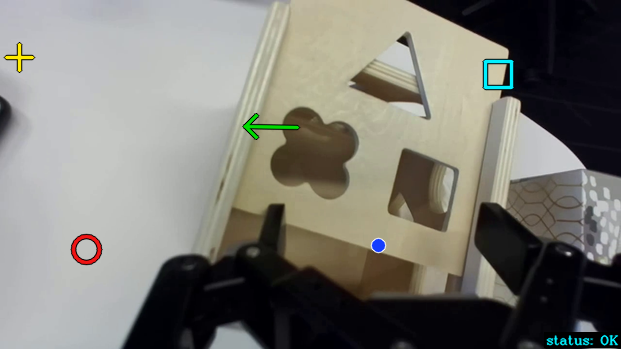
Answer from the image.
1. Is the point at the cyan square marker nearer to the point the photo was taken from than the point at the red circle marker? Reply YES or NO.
YES
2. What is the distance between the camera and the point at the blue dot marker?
0.165 m
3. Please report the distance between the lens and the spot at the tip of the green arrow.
0.148 m
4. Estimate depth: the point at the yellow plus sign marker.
0.243 m
